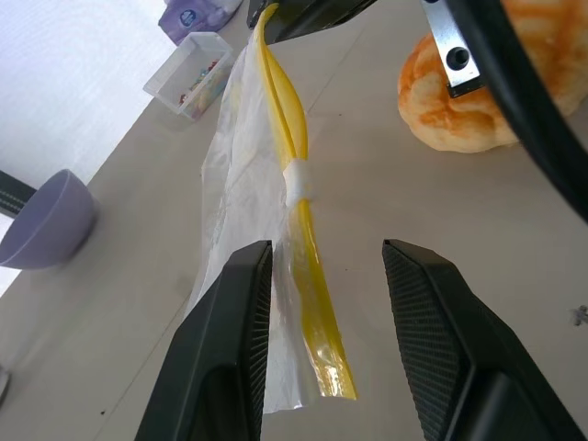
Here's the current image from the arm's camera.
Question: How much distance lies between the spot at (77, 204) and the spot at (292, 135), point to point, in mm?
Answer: About 441 millimetres, straight-line.

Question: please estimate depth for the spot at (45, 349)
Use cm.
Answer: 37.6 centimetres or so.

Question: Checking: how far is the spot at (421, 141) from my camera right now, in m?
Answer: Its depth is about 0.199 metres.

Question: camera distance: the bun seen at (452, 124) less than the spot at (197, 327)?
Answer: no

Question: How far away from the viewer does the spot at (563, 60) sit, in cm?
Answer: 15.0 centimetres or so.

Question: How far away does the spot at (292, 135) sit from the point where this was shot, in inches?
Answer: 4.7 inches.

